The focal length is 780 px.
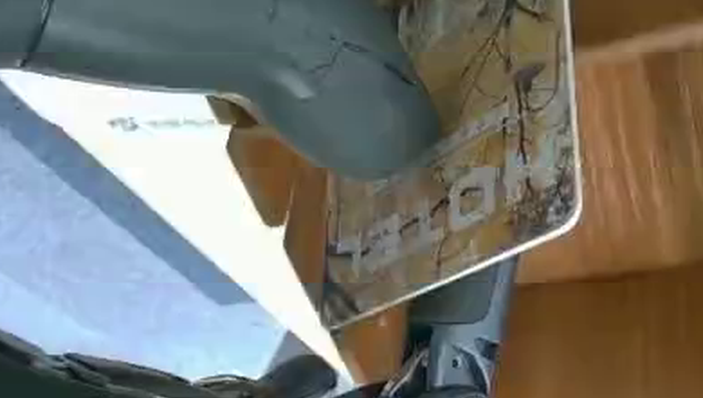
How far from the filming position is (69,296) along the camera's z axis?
7.426ft

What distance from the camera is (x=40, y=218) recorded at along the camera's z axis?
6.355ft

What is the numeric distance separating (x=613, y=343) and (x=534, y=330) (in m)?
0.02

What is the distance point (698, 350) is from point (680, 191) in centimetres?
4.3

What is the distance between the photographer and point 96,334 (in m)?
2.46

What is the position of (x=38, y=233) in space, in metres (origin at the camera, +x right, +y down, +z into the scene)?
(-0.767, 0.087, 1.991)

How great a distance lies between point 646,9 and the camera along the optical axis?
143mm

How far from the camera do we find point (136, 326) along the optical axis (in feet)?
7.89

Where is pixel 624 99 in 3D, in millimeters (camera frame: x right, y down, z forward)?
(68, -25, 190)

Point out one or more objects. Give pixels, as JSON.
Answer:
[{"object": "brown patterned card", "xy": [464, 99]}]

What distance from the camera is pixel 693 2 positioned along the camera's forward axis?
13.9 cm

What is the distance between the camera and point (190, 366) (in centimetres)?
260.9

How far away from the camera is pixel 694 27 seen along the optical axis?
13.7 centimetres

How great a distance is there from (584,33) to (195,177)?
0.19 m
